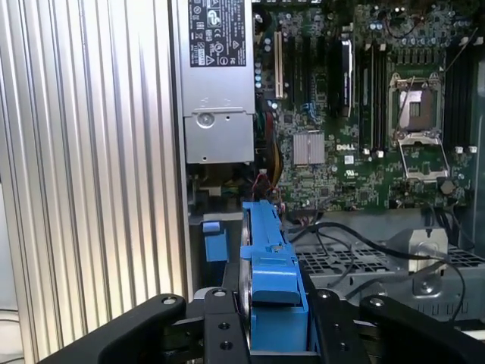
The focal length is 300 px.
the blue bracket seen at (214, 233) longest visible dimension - 0.040 m
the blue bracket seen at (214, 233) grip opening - 0.021 m
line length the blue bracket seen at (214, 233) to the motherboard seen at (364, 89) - 0.283 m
